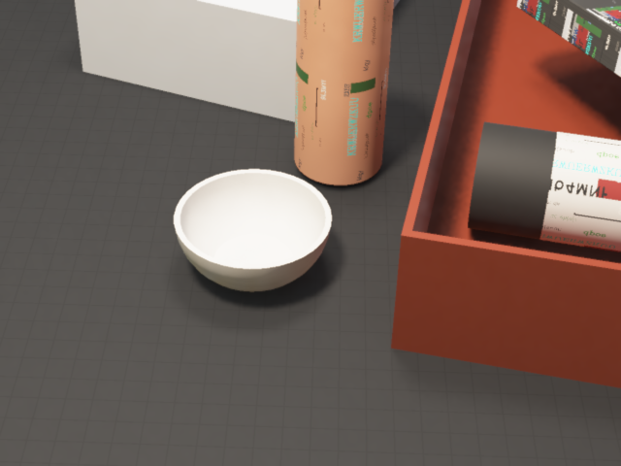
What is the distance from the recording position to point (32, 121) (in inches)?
29.73

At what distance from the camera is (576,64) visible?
81.6 cm

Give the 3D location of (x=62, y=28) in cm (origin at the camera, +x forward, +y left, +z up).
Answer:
(84.4, 17.5, 14.5)

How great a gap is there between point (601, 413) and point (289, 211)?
20.2cm

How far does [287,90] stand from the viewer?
74.7cm

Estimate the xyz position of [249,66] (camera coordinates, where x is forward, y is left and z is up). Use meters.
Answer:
(0.746, 0.038, 0.104)

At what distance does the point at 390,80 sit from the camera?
80.1cm

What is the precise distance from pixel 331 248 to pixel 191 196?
84 mm

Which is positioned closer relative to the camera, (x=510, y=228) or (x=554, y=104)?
(x=510, y=228)

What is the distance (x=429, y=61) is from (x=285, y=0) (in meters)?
0.134

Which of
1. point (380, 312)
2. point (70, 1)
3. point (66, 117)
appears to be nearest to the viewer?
point (380, 312)

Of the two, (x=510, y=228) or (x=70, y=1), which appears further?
(x=70, y=1)

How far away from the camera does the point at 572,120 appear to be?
0.763m

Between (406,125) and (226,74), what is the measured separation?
0.389 feet

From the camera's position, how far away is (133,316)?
0.621m

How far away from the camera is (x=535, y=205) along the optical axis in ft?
2.083

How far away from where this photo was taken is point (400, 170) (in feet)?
2.375
